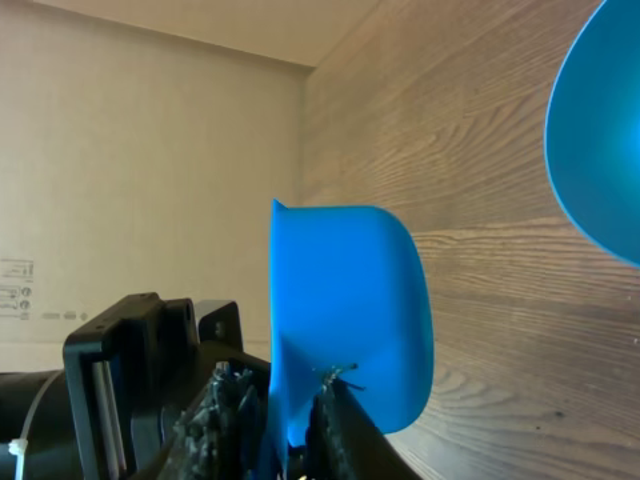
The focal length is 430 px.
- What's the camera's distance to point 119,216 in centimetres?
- 78.5 cm
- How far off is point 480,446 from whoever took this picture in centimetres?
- 45.4 cm
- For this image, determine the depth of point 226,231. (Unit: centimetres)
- 89.4 cm
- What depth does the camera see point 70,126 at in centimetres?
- 73.5 cm
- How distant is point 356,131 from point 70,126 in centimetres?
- 50.7 cm
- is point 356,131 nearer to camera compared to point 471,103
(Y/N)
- N
